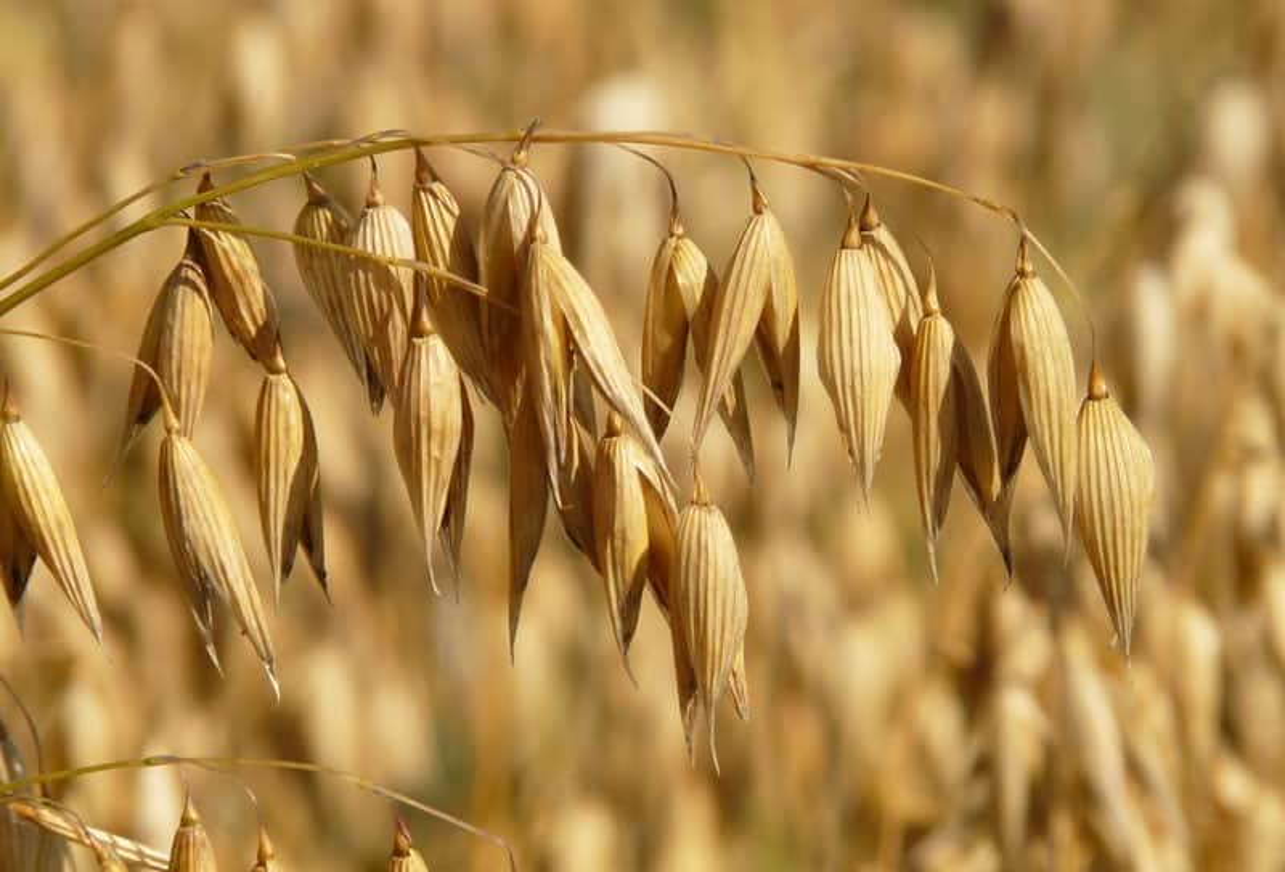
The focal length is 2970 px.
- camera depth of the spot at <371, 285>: 221 millimeters.
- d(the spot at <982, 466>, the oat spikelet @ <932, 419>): 6 millimeters.
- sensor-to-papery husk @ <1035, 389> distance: 222 millimeters.
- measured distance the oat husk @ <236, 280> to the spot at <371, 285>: 10 millimeters.
